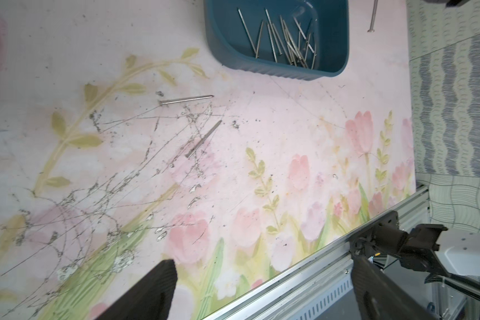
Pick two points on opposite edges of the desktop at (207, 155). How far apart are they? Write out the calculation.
True size ≈ 38.4 cm
Opposite edges: (207, 46), (207, 315)
Size in the image = 315 − 46 = 269 px
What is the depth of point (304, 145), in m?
0.375
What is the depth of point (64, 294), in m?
0.214
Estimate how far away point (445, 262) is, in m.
0.328
